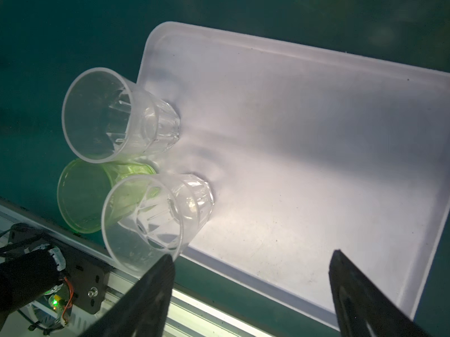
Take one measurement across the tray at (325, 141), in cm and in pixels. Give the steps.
Real span ~ 32.9 cm
Edges: (163, 155), (448, 211)
Apparent span = sqrt((448 - 163)**2 + (211 - 155)**2) = 290 px
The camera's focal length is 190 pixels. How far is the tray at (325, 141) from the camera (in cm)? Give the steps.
Distance = focal length * real span / apparent span = 190 * 32.9 / 290 = 21.6 cm
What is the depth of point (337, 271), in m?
0.086
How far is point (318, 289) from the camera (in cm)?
21.8
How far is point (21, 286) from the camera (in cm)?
23.4
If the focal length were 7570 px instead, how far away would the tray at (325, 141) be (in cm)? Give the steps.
Distance = focal length * real span / apparent span = 7570 * 32.9 / 290 = 858.8 cm
